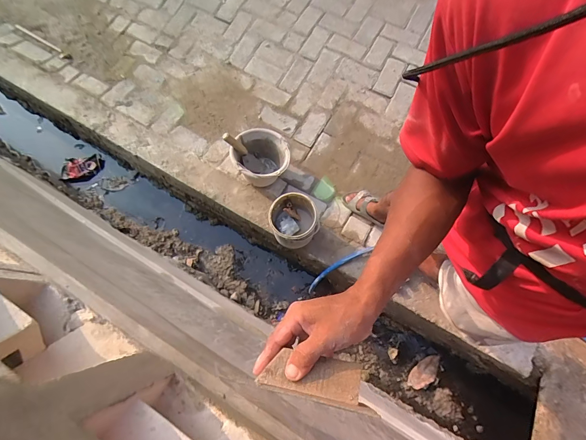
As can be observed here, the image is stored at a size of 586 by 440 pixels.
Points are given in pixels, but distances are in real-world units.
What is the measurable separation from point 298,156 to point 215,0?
88.5 centimetres

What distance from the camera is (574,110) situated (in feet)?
0.63

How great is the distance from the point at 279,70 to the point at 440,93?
4.332 feet

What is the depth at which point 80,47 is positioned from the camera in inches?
58.96

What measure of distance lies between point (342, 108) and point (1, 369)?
4.614 ft

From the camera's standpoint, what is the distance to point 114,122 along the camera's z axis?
1.39 m

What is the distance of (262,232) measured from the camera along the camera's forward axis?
4.421ft

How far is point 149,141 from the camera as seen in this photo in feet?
4.50

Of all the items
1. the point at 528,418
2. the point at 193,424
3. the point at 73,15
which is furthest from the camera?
the point at 73,15

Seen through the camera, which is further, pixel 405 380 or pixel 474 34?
pixel 405 380

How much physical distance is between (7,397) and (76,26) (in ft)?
6.29

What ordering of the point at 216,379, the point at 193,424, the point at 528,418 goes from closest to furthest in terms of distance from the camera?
the point at 193,424 < the point at 216,379 < the point at 528,418

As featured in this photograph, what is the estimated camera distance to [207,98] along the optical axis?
4.739ft

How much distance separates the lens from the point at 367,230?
1.26m

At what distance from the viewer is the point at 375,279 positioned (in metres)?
0.35

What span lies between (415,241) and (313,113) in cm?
115.2

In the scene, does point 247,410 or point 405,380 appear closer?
point 247,410

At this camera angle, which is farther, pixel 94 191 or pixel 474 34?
pixel 94 191

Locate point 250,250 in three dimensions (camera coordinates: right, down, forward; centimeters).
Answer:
(-21.6, 15.4, 157.0)

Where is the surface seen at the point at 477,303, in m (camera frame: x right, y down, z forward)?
(0.367, 0.165, 0.610)

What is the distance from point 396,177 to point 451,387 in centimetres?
96.2

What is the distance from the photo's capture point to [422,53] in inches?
55.77

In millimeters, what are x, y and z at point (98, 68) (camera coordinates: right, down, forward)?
(-944, -736, 1491)
